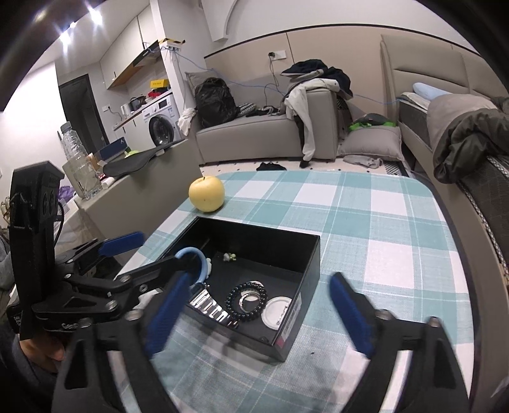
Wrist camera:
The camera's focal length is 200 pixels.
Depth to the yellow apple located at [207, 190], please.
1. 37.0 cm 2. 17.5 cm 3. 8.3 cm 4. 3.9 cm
1
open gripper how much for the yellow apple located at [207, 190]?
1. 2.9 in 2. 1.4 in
1
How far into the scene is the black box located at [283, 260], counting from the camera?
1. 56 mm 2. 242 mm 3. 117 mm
2
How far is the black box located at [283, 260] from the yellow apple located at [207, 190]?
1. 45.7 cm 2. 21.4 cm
2
